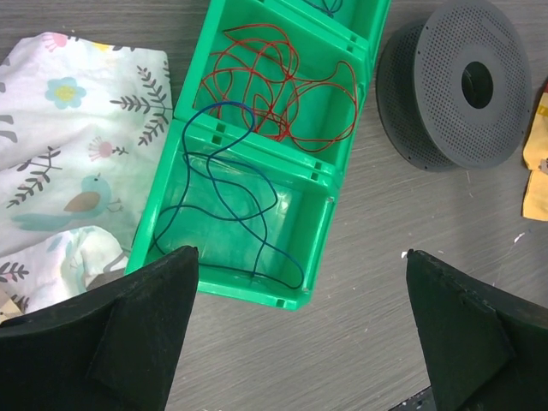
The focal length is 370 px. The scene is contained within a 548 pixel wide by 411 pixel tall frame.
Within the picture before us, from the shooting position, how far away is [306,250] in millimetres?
369

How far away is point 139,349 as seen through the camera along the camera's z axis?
100mm

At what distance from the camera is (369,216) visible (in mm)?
438

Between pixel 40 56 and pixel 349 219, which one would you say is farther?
pixel 349 219

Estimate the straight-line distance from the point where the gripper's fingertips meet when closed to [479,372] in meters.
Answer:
0.08

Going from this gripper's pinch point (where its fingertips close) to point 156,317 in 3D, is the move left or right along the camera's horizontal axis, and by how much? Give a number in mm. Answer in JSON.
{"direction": "left", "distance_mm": 45}

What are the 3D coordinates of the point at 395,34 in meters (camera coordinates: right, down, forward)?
(0.148, -0.209, 0.440)

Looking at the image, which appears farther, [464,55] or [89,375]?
[464,55]

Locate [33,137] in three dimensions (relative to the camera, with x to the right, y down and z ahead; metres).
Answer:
(-0.187, -0.053, 0.305)

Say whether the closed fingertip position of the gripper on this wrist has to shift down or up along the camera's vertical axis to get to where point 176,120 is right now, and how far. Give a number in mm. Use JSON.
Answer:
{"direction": "up", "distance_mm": 81}

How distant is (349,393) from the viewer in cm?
43.7

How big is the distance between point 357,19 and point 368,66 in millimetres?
82

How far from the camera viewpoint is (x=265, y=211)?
0.38 m

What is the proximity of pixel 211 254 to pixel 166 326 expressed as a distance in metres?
0.25

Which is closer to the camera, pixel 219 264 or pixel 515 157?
pixel 219 264

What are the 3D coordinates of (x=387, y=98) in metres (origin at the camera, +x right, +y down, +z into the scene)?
(0.133, -0.126, 0.423)

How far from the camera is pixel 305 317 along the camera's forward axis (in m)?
0.41

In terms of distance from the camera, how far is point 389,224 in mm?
450

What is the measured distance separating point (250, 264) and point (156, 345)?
0.27m

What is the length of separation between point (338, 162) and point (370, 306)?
0.19 m

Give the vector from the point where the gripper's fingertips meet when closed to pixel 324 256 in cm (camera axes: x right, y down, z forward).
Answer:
(4.7, 3.9, 26.9)

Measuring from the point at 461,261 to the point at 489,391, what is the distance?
1.563ft

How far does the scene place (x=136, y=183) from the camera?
13.33 inches

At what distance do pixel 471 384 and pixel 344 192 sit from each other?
345mm

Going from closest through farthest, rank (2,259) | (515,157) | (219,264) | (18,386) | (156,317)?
1. (18,386)
2. (156,317)
3. (2,259)
4. (219,264)
5. (515,157)

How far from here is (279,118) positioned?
0.39 metres

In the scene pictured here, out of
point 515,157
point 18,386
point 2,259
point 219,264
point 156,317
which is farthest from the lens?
point 515,157
